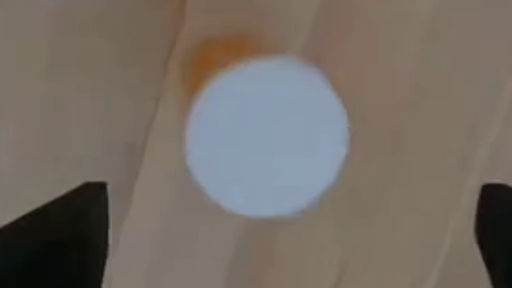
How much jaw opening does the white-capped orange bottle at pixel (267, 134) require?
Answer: 4.5 centimeters.
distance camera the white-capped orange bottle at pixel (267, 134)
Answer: 16.5 centimeters.
